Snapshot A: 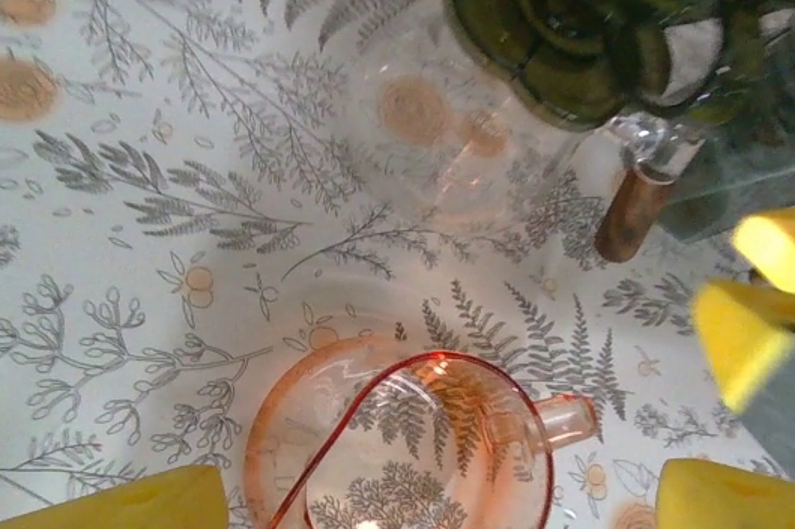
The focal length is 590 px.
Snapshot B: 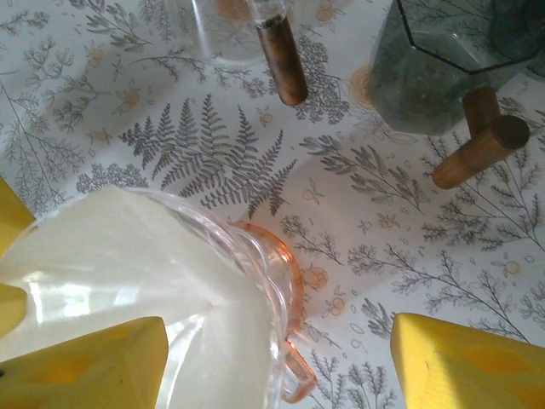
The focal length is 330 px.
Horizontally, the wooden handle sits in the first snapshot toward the right.
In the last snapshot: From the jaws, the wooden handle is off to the right as seen in the photo.
